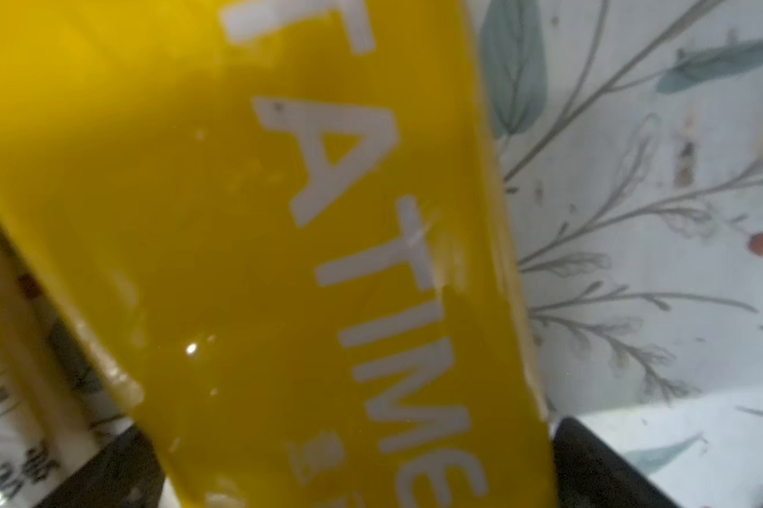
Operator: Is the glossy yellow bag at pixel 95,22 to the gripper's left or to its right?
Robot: Left, as far as I can tell.
